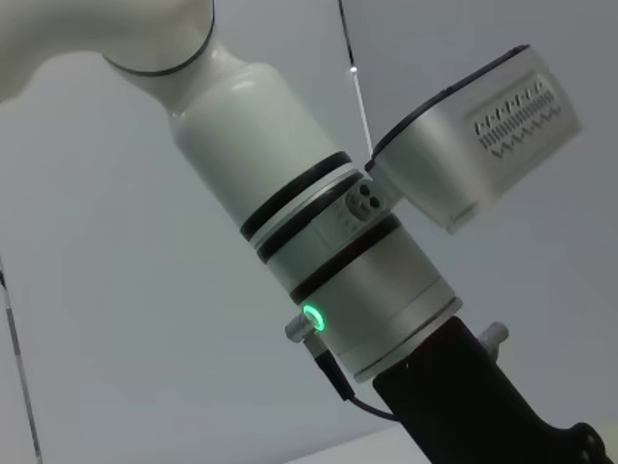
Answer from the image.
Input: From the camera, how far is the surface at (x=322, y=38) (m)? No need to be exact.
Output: That's 0.97 meters.
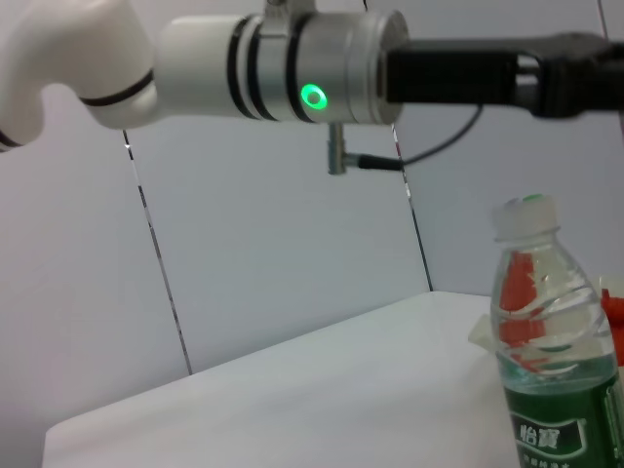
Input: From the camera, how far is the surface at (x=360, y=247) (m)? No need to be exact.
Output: That's 0.94 meters.
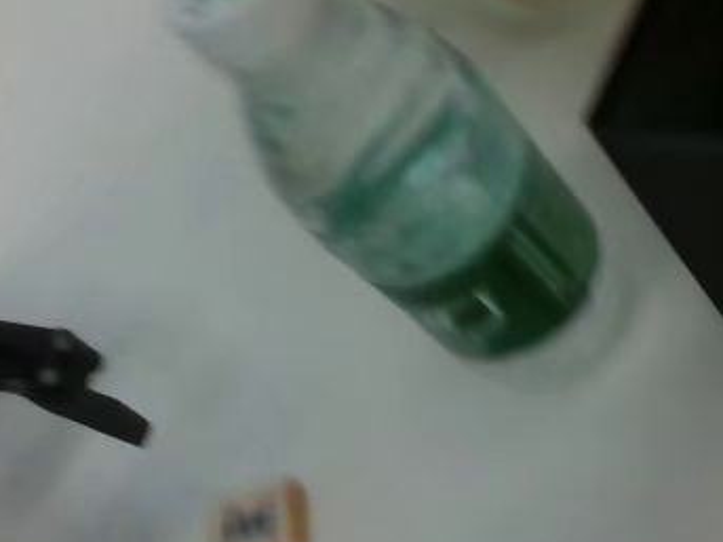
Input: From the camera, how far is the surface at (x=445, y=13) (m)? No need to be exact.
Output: That's 0.46 meters.
